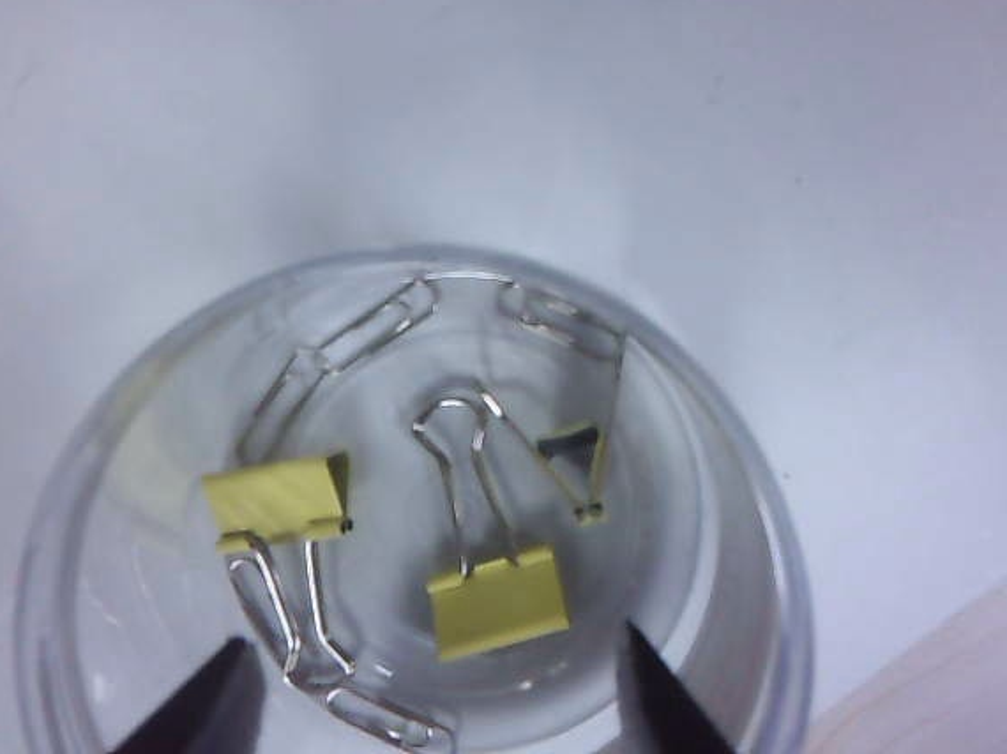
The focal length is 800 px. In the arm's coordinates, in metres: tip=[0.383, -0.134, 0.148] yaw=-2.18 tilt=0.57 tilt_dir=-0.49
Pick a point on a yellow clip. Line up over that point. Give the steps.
Yellow clip: at (292, 498)
Spot straight below the gripper: (491, 539)
Offset right in the picture ~ -0.037 m
Offset up in the picture ~ 0.008 m
Picture right, in the arm's axes = (cos(yaw), sin(yaw)) = (cos(-2.18), sin(-2.18)) = (-0.572, -0.820)
Picture up, in the arm's axes = (-sin(yaw), cos(yaw)) = (0.820, -0.572)
Move = offset right * picture right + offset up * picture up = -0.037 * (-0.572, -0.820) + 0.008 * (0.820, -0.572) = (0.028, 0.026) m
Goal = tip + move = (0.383, -0.134) + (0.028, 0.026) = (0.411, -0.108) m
Length of the move = sqrt(0.028**2 + 0.026**2) = 0.038 m
Already lined up (within 0.02 m)? 0.038 >= 0.02, so no
